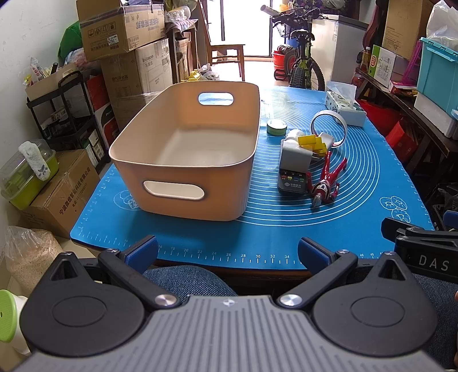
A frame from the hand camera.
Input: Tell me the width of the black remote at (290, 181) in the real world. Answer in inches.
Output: Roughly 1.8 in.
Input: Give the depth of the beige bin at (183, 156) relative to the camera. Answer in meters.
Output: Roughly 0.417 m.
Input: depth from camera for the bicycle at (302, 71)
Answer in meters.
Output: Roughly 0.811 m.
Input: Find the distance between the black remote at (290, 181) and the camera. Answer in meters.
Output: Roughly 0.334 m from the viewpoint.
